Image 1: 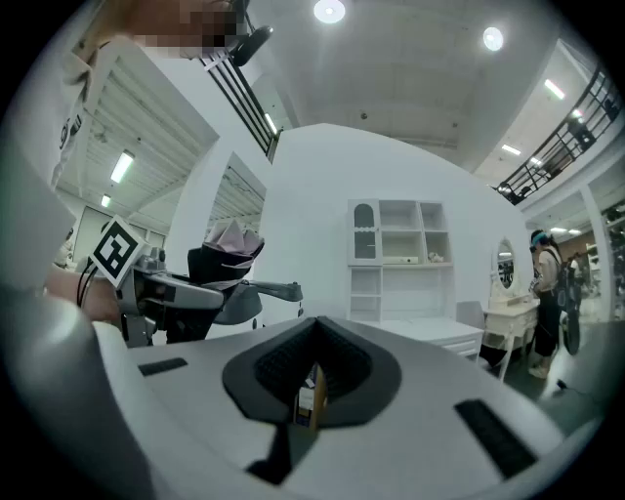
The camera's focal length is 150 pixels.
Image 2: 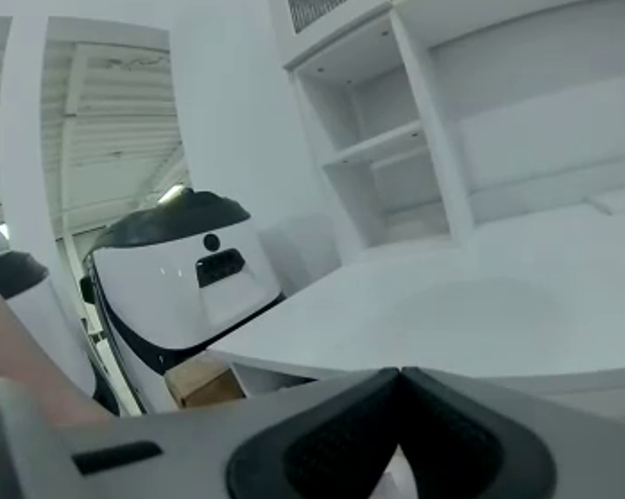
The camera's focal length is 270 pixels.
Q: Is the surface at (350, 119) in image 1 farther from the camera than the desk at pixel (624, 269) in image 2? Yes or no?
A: yes
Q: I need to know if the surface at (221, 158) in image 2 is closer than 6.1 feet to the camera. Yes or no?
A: yes
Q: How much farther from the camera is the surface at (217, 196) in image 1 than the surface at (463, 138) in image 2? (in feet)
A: 6.4
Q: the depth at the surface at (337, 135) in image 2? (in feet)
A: 2.2
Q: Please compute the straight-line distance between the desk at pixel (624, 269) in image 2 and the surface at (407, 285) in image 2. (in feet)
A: 0.9
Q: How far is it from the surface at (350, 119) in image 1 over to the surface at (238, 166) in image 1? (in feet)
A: 11.9
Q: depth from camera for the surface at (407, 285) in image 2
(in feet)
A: 1.2
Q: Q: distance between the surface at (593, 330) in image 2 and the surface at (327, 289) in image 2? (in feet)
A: 1.4
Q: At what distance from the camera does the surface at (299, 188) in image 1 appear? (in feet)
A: 5.9
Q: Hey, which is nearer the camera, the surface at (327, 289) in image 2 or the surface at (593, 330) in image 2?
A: surface at (593, 330) in image 2
